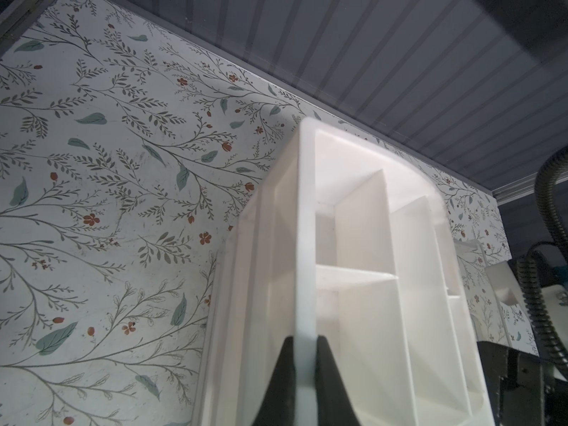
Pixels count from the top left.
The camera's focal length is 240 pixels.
What depth would a depth sensor at the camera report for the surface at 306,382 (cm)? Roughly is fine.
=> 8
checking depth order, the surface at 85,231 or the surface at 137,140 nearer the camera?
=> surface at 85,231
At what distance from the camera does the surface at 97,271 appear (cm)? Roughly is fine.
=> 29
What depth would a depth sensor at the camera report for the surface at 38,312 (cm)? Roughly is fine.
=> 26
depth of the surface at 427,110 relative to the surface at 530,400, how much more
In cm, please. Roughly is fine.
=> 40
Find the real distance, not the image one, between the surface at 427,110 and the surface at 38,312. In cm, please. Roughly is fine.
=> 74
